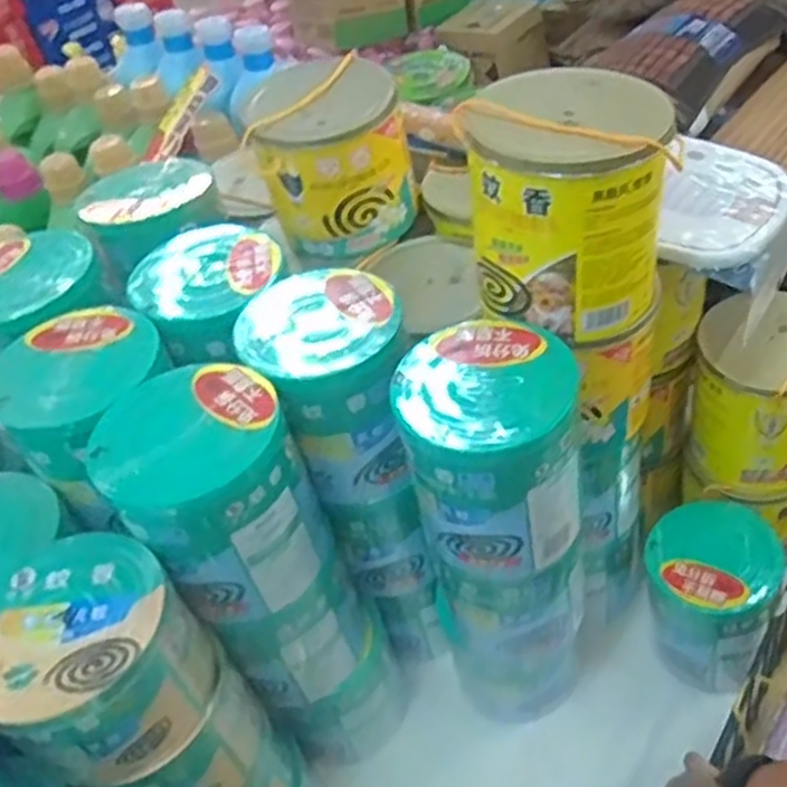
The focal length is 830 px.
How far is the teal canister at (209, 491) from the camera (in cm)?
66.3
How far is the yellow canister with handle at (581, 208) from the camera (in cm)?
63.2
